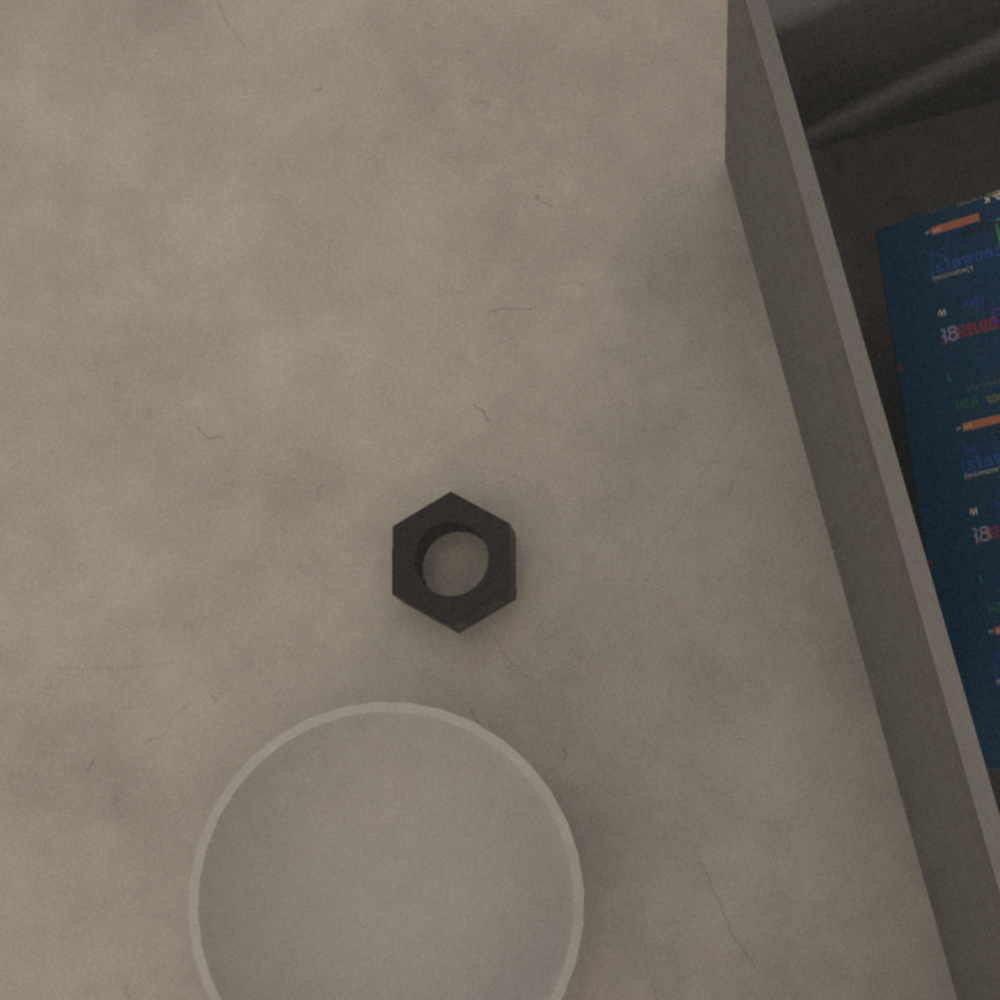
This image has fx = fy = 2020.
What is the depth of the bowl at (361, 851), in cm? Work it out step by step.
Physical size ≈ 11.6 cm
Edges: (196, 851), (576, 851)
Size in pixels = 576 - 196 = 380 px
Depth = focal length * physical size / size in pixels = 2020 * 11.6 / 380 = 61.7 cm
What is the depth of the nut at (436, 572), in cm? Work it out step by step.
Physical size ≈ 4.4 cm
Edges: (396, 597), (511, 528)
Size in pixels = sqrt((511 - 396)^2 + (597 - 528)^2) = 134 px
Depth = focal length * physical size / size in pixels = 2020 * 4.4 / 134 = 66.3 cm
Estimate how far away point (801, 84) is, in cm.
62.3
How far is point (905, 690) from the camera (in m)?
0.56
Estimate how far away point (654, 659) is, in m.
0.66
